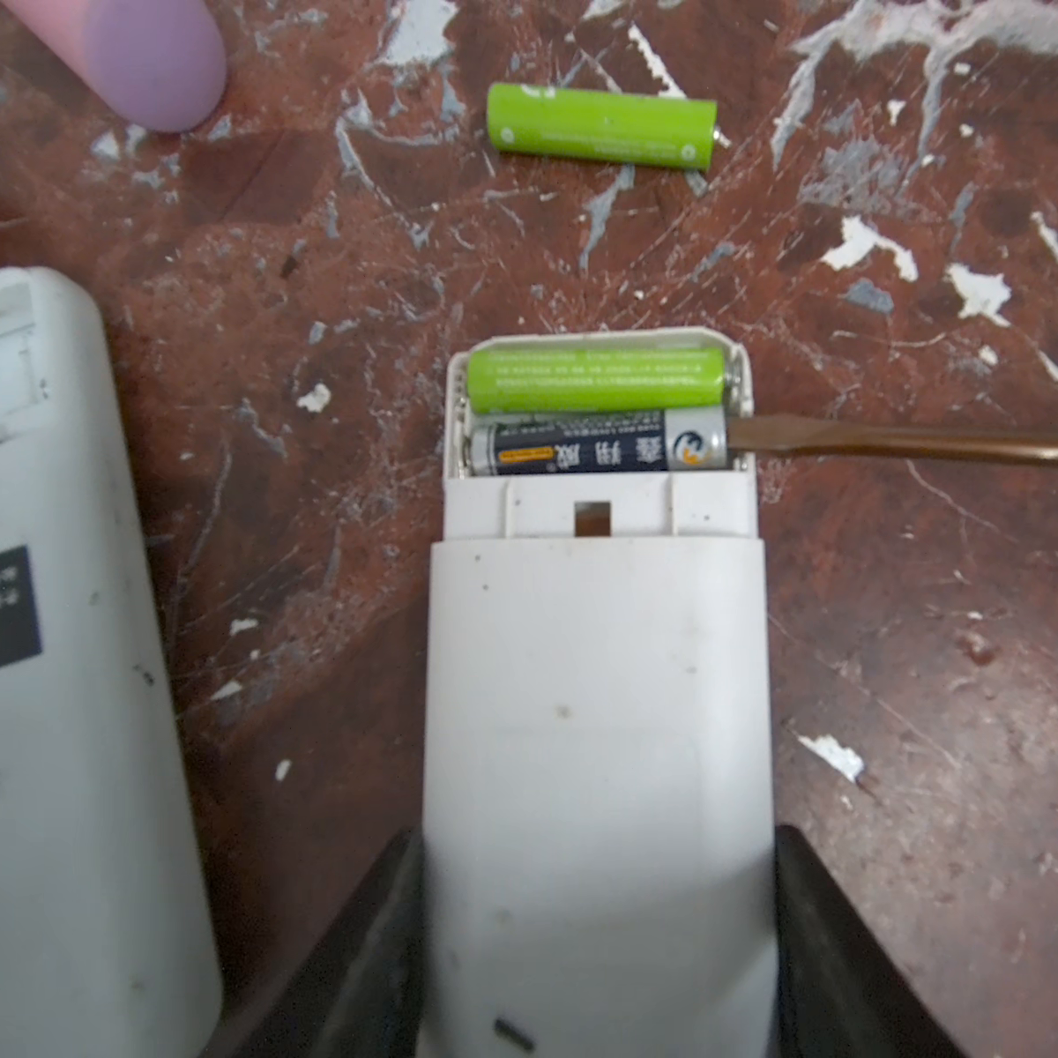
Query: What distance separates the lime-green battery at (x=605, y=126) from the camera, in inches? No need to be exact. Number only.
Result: 4
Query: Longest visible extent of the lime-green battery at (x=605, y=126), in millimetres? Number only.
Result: 42
